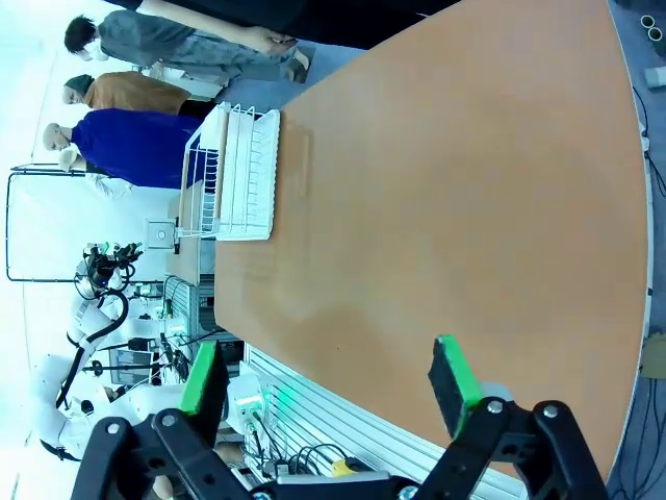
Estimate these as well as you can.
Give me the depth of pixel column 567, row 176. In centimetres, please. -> Approximately 32.7 centimetres.
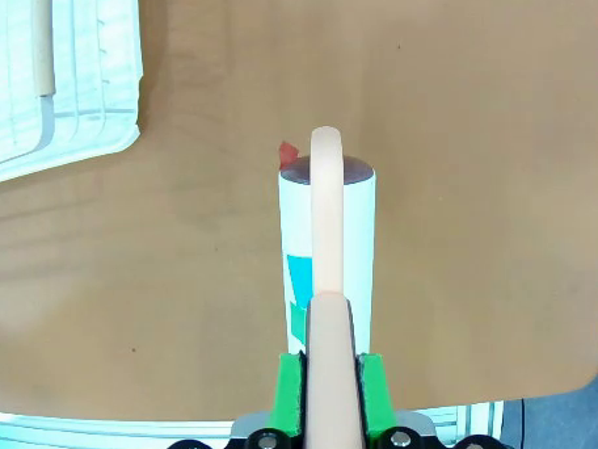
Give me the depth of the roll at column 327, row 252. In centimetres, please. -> Approximately 17.5 centimetres.
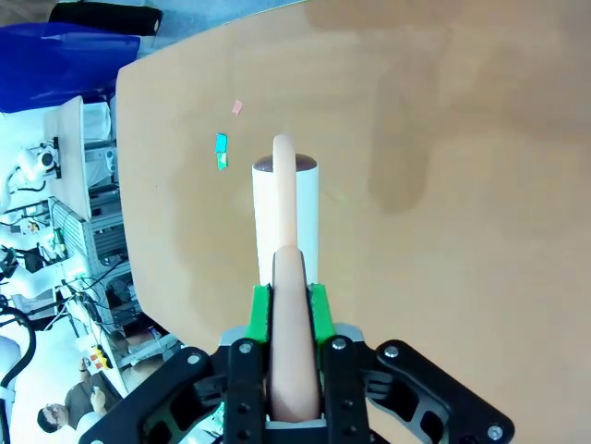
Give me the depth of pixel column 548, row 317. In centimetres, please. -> Approximately 23.6 centimetres.
